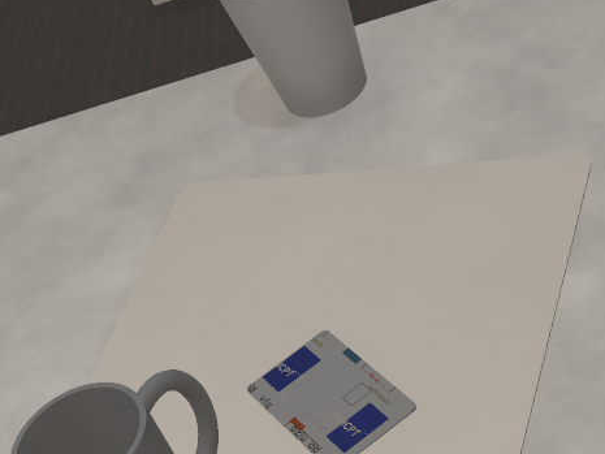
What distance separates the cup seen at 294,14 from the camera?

approximately 0.970 metres

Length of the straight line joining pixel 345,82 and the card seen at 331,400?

approximately 0.251 metres

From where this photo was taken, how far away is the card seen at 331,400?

approximately 0.839 metres

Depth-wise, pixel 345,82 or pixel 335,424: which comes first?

pixel 335,424

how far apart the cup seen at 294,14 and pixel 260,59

approximately 0.048 metres

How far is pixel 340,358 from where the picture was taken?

approximately 0.859 metres

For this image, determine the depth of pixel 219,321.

approximately 0.915 metres

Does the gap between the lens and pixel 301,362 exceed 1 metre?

nope

